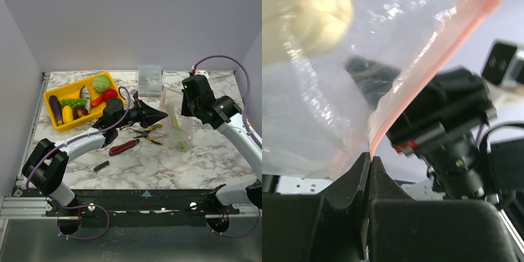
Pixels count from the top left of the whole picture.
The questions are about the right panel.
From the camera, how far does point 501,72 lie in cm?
21.8

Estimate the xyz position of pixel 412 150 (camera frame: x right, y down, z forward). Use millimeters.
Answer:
(18, 18, 205)

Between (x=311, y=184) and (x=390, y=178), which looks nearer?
(x=390, y=178)

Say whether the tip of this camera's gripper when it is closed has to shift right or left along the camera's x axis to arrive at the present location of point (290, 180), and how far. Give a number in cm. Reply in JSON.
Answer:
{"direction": "left", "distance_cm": 19.7}

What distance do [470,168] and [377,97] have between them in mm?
131

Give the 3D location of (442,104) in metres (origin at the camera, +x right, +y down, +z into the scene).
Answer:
(0.046, -0.024, 0.204)

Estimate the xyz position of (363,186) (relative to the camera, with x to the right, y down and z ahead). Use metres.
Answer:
(-0.012, 0.024, 0.090)

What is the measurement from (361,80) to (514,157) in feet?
0.581

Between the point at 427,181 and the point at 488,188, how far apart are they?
0.488 feet

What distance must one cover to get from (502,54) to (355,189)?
20.9 cm

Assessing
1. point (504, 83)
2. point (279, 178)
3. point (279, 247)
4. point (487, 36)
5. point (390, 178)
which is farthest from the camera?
point (487, 36)

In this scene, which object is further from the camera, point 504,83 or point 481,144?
point 481,144

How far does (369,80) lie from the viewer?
19.3cm

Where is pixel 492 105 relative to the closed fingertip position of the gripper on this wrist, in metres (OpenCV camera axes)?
(0.104, -0.043, 0.045)

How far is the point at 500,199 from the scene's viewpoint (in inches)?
10.35

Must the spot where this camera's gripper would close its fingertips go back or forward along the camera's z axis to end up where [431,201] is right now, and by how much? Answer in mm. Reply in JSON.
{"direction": "back", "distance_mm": 114}

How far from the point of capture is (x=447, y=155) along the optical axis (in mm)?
227

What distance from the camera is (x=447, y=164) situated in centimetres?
23.4

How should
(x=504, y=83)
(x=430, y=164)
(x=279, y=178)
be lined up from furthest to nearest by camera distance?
(x=279, y=178) > (x=430, y=164) > (x=504, y=83)

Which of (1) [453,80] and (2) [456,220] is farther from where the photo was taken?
(1) [453,80]

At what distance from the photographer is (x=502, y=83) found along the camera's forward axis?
216 millimetres

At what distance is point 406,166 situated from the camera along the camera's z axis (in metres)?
0.600

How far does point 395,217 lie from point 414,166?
57.8cm

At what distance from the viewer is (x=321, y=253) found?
4.1 centimetres

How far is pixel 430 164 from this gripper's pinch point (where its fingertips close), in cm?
11.8

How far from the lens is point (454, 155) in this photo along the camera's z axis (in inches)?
8.93

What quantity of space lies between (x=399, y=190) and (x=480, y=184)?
20.0 centimetres
